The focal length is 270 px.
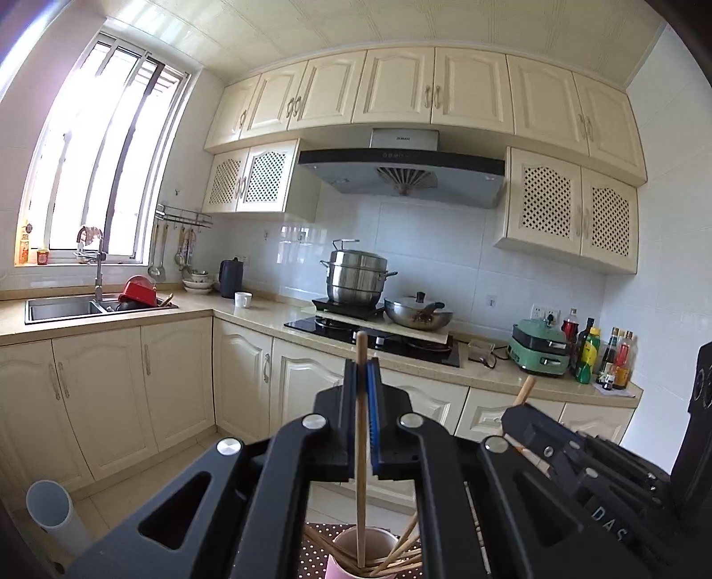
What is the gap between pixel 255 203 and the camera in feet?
4.818

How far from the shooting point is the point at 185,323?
1.096 m

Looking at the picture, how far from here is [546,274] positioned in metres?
1.238

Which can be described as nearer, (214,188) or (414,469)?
(414,469)

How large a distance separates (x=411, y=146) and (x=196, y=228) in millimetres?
1476

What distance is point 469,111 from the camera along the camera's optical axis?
91.7 cm

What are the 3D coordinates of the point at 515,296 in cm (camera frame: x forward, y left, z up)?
(130.6, -84.1, 1.0)

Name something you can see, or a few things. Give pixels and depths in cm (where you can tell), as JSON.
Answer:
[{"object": "black hob", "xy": [373, 338]}, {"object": "beige counter", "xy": [248, 312]}, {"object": "barred window", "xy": [103, 152]}, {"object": "grey hood", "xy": [400, 173], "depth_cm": 113.4}, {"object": "floor", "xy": [146, 481]}, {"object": "sink", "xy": [62, 307]}]

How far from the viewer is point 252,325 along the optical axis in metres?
1.177

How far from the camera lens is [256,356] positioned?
1.185 m

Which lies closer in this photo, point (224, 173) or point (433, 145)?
point (433, 145)

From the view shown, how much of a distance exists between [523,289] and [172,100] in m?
2.507

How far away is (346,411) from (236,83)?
2214 millimetres

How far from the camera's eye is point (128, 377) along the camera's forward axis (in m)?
0.803

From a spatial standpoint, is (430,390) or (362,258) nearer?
(430,390)

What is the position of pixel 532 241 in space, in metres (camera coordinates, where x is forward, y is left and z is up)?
(0.984, -0.743, 0.244)

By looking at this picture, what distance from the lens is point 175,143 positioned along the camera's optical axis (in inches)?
49.42

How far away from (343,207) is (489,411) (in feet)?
4.484
